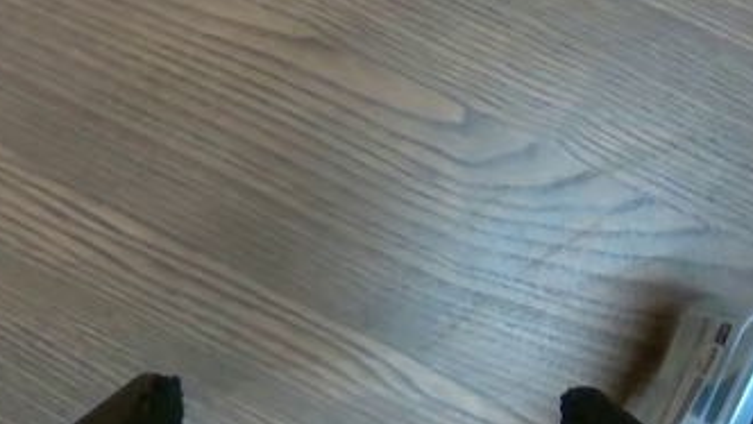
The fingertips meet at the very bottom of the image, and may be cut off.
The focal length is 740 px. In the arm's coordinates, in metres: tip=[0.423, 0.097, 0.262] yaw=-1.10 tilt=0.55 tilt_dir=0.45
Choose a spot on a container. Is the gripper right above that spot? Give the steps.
Container: pixel (740, 348)
Going straight down, the gripper lands at: (358, 276)
Error right in the picture ≈ 0.142 m
Error up in the picture ≈ -0.021 m
Picture right, in the arm's axes = (cos(yaw), sin(yaw)) = (cos(-1.10), sin(-1.10)) = (0.454, -0.891)
Picture up, in the arm's axes = (-sin(yaw), cos(yaw)) = (0.891, 0.454)
Move = error right × picture right + error up × picture up = 0.142 × (0.454, -0.891) + (-0.021) × (0.891, 0.454) = (0.046, -0.136) m
Target = tip + move = (0.423, 0.097) + (0.046, -0.136) = (0.469, -0.039) m
Distance to move = √(0.046² + (-0.136)²) = 0.144 m
Lined up (within 0.02 m)? 0.144 ≥ 0.02, so no
